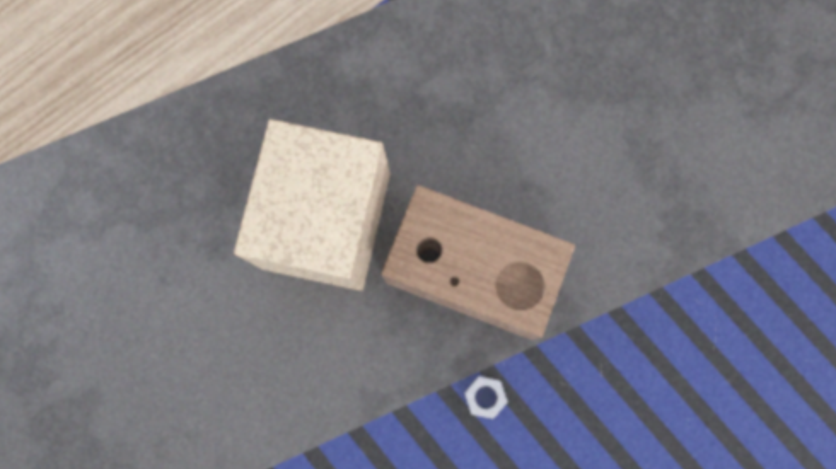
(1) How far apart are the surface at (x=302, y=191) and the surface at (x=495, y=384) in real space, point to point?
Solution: 142mm
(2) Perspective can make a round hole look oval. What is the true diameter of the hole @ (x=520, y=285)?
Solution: 24mm
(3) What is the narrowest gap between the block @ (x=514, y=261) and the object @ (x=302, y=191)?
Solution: 12mm
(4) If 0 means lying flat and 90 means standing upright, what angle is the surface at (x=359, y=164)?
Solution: 0 degrees
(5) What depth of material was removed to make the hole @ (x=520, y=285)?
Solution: 8mm
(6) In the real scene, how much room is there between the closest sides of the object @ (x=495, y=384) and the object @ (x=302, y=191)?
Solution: 77mm
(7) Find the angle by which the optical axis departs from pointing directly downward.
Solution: 9 degrees
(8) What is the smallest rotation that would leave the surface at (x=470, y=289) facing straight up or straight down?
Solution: 0 degrees
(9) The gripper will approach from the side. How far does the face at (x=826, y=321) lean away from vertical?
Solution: 90 degrees
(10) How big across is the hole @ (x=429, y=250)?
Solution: 13mm
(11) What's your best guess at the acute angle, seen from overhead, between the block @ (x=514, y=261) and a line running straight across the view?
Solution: 22 degrees
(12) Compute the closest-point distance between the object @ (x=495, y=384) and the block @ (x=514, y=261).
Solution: 27mm
